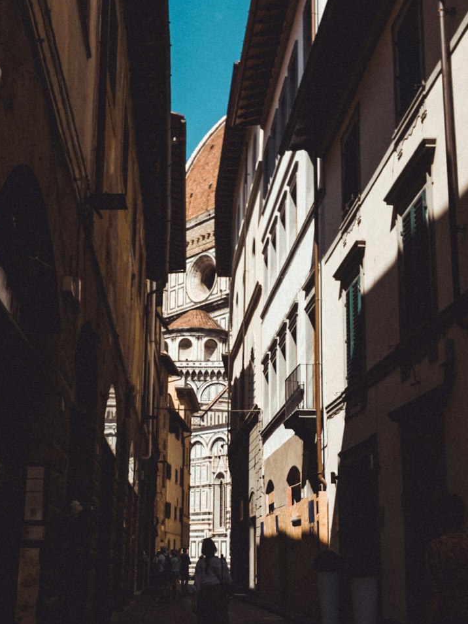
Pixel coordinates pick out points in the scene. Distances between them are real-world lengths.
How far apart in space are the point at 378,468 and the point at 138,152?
931 cm

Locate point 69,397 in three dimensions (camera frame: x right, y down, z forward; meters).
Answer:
(-1.61, 0.84, 8.72)

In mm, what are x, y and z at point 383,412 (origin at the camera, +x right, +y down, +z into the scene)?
(2154, 1455, 13000)

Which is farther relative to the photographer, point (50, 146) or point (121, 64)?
point (121, 64)

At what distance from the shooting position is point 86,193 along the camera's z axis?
9.60 metres

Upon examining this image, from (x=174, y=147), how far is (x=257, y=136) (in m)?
6.30

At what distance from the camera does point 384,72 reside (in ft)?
45.9

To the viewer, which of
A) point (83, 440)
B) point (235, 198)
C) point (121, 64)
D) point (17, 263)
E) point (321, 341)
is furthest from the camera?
point (235, 198)

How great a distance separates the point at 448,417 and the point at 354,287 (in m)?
5.00

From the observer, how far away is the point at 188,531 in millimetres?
64652

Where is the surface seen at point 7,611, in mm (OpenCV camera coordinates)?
(-1718, 2270, 6670)

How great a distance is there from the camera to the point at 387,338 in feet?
42.3

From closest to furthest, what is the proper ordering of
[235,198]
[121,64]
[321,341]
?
[121,64], [321,341], [235,198]

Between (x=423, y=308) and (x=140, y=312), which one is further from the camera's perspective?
(x=140, y=312)

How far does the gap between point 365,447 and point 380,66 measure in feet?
19.4

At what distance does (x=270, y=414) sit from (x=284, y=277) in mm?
4024

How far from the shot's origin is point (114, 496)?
15.4 metres

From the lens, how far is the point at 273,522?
22.5 m

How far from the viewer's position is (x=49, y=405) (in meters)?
7.46

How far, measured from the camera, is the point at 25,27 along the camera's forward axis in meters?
5.99

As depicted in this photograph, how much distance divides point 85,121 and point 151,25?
20.9 feet

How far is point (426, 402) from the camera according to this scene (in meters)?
10.8

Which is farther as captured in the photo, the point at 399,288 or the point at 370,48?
the point at 370,48
